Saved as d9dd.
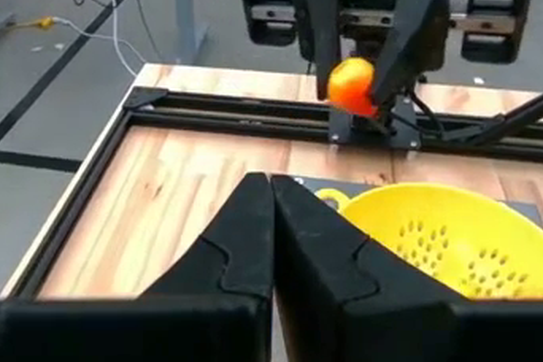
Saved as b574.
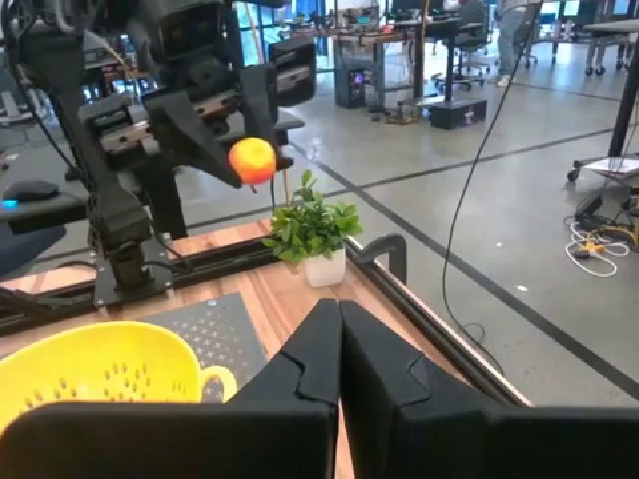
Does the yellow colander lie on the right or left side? left
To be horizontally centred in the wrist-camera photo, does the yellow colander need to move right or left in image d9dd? left
